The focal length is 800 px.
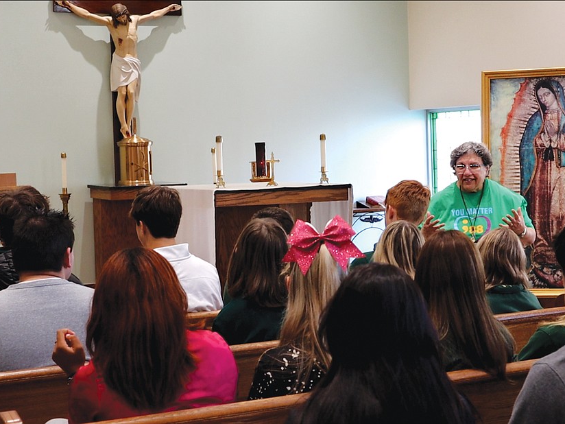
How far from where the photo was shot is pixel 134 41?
317 inches

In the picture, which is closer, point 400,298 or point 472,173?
point 400,298

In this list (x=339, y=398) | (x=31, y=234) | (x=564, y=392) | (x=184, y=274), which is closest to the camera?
(x=339, y=398)

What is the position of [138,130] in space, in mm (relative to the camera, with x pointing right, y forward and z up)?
(-1516, 8440, 854)

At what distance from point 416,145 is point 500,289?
6.69 metres

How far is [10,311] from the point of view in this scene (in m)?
2.62

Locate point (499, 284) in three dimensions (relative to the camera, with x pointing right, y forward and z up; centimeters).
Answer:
(89, 324, -30)

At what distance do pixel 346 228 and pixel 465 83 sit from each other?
7.00 metres

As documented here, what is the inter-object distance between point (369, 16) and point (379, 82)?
2.59 feet

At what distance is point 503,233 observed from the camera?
124 inches

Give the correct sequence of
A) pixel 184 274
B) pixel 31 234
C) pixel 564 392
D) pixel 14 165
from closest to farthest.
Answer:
pixel 564 392 < pixel 31 234 < pixel 184 274 < pixel 14 165

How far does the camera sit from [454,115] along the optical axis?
947 centimetres

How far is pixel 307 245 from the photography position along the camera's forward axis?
2.39 meters

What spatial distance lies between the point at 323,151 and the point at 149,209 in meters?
2.93

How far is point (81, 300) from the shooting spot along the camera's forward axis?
2723 millimetres

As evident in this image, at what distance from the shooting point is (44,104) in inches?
316

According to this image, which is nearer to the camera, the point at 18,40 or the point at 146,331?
the point at 146,331

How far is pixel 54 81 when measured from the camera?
26.5ft

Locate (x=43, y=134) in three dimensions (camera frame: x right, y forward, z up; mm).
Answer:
(-2383, 8037, 770)

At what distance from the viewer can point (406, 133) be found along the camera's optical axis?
9.75 metres

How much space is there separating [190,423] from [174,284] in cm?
34

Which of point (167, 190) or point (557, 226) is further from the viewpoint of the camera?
point (557, 226)

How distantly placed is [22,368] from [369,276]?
1652 mm
